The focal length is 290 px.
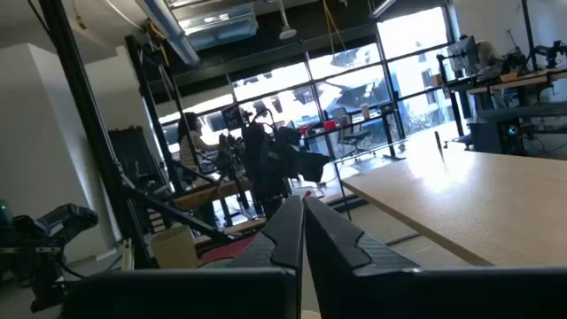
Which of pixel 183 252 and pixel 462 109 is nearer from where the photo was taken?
pixel 183 252

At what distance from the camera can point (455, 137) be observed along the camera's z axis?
4061 millimetres

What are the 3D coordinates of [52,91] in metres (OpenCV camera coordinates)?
(-2.828, -0.834, 3.515)

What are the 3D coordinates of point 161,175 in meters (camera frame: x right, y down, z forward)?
(-0.846, 0.115, 2.018)

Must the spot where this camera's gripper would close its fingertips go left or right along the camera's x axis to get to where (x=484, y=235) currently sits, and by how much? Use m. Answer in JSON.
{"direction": "right", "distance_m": 0.151}

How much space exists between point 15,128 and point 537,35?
6283 mm

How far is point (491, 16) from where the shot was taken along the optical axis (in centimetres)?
368.8

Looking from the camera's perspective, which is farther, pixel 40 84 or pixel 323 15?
pixel 323 15

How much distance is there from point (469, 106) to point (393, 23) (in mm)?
1720

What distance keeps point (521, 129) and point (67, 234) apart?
151.97 inches

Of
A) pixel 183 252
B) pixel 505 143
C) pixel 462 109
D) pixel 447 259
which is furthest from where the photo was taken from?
pixel 462 109

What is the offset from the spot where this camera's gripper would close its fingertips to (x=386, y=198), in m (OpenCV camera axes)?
(0.123, 0.031, 0.259)

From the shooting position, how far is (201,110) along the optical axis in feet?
14.767

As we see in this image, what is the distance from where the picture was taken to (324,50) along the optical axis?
448.3 centimetres

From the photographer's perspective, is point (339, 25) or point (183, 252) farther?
point (339, 25)

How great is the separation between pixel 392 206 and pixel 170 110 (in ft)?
12.010

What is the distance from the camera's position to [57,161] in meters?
3.475

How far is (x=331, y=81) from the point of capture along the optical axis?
14.814 ft

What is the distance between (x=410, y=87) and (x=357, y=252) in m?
4.923

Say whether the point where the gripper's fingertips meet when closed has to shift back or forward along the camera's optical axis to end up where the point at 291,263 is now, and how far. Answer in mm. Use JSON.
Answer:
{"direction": "back", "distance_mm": 50}

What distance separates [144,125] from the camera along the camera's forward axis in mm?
4168

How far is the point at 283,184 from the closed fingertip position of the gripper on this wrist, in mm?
614

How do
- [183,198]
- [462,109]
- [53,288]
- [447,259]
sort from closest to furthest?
[447,259] → [53,288] → [183,198] → [462,109]

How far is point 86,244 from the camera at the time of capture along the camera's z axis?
3.739 m

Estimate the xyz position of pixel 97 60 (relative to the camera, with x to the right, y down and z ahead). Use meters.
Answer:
(-2.637, -1.404, 4.066)

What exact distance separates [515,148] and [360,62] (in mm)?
2378

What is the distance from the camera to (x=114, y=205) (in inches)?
27.85
